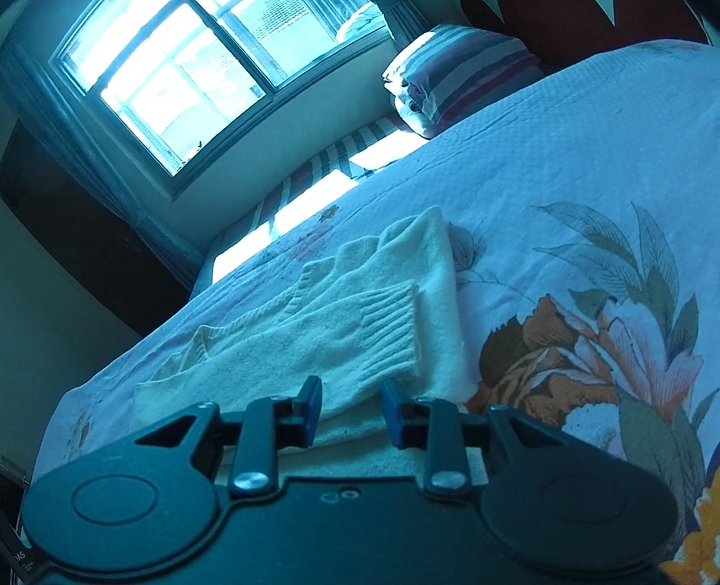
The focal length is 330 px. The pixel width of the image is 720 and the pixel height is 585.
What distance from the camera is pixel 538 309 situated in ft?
0.531

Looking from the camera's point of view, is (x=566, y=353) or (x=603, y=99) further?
(x=603, y=99)

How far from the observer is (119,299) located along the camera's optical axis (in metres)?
2.226

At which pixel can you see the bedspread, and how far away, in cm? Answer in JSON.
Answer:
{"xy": [563, 158], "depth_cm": 21.1}

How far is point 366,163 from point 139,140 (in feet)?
4.901

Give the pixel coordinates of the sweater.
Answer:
(315, 342)

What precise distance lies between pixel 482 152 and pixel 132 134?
7.173ft

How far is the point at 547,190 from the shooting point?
204 millimetres

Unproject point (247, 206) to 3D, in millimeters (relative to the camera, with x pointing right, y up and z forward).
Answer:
(-638, 611, 1906)

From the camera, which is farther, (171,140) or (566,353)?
(171,140)

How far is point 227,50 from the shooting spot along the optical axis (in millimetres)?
1370

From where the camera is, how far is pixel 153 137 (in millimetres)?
1646

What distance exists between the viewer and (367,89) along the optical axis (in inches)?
60.13

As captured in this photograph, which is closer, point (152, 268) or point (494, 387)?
point (494, 387)

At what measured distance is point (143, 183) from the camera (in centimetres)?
169.7

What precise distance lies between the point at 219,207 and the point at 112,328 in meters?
1.492

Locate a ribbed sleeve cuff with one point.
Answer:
[392,333]

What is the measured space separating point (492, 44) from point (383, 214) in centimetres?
102.9

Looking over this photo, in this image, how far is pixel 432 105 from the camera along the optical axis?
966 millimetres

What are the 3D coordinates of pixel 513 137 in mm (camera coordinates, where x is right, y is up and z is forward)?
(154, 163, 267)
